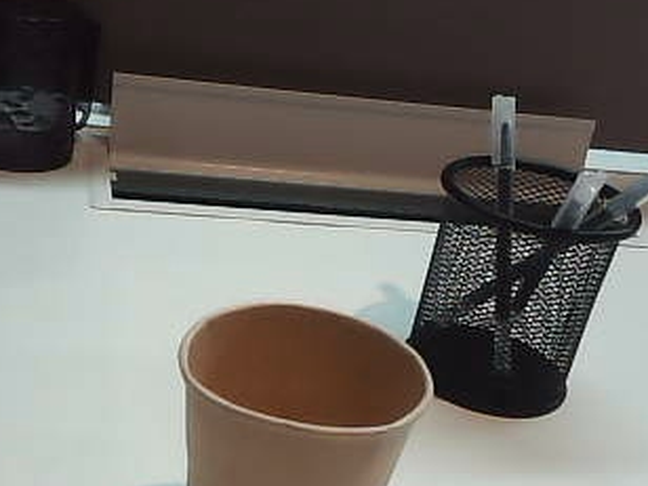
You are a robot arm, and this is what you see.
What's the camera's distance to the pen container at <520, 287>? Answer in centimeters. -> approx. 43.1 centimeters
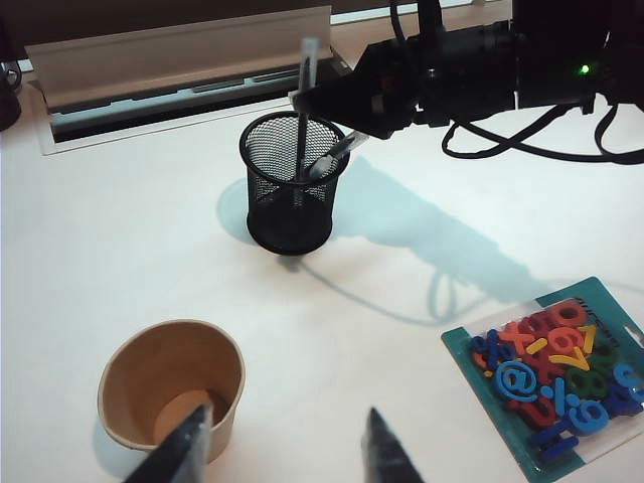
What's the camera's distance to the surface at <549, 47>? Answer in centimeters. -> approx. 25.9 centimeters
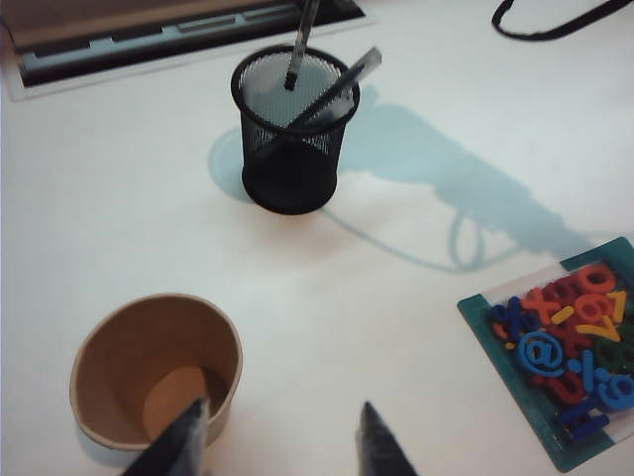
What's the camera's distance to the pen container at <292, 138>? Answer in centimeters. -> approx. 30.0 centimeters
